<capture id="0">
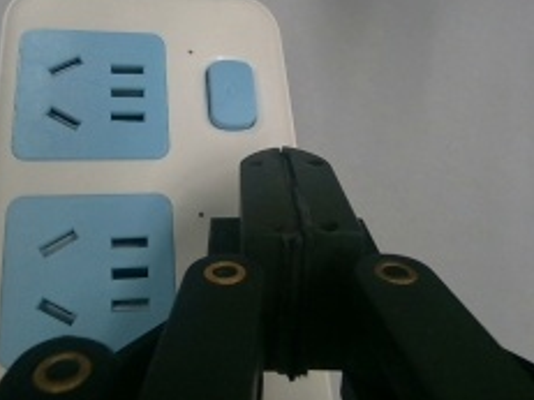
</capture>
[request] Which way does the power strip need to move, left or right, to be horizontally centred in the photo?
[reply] Right
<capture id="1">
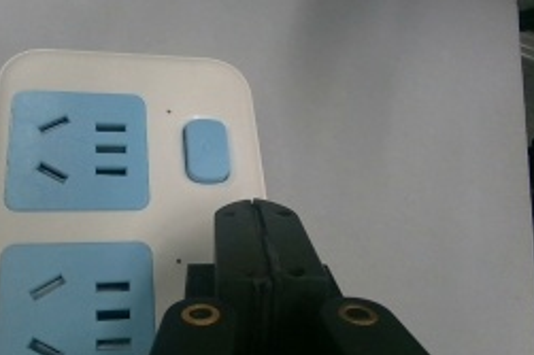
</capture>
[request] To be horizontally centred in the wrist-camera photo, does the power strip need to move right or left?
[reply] Right
